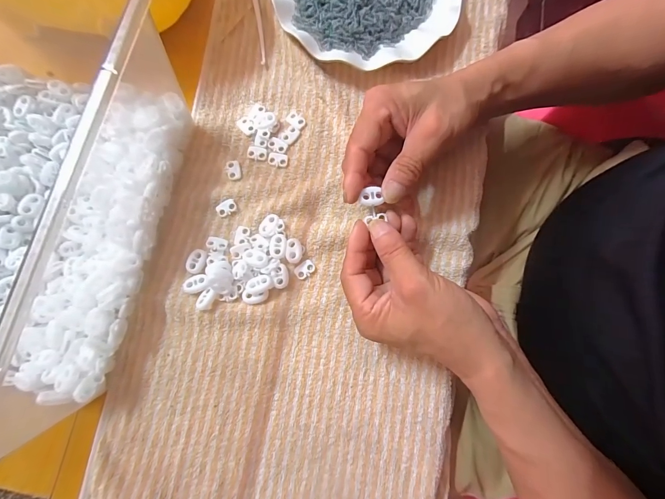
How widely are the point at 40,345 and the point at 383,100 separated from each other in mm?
327

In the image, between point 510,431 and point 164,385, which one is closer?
point 510,431

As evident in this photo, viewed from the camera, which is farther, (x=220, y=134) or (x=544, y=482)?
(x=220, y=134)

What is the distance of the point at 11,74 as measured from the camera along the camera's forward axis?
0.299 metres

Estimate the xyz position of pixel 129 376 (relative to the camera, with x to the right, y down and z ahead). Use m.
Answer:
(-0.171, 0.107, 0.286)

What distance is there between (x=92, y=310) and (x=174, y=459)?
13.8 centimetres

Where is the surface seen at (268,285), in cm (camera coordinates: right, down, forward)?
(-5.5, 3.1, 29.1)

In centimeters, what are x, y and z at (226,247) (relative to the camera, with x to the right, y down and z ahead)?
(-9.6, -0.1, 30.5)

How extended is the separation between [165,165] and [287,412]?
22.7 cm

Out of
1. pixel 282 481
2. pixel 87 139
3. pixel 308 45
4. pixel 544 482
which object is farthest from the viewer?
pixel 308 45

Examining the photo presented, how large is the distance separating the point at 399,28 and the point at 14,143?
0.371 metres

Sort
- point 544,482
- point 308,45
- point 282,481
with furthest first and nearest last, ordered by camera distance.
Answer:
point 308,45 > point 282,481 > point 544,482

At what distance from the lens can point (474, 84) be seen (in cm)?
26.7

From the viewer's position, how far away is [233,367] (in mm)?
290

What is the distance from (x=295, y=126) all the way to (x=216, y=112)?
0.256 ft

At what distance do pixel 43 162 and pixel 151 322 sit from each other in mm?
172

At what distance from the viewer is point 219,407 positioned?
0.283 meters

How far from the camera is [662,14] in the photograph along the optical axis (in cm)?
27.0

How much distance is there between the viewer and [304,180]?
0.320 metres

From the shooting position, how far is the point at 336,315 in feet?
0.975

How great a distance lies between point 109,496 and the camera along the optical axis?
269 mm

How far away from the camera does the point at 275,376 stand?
28.9 cm

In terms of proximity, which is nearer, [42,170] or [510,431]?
[510,431]
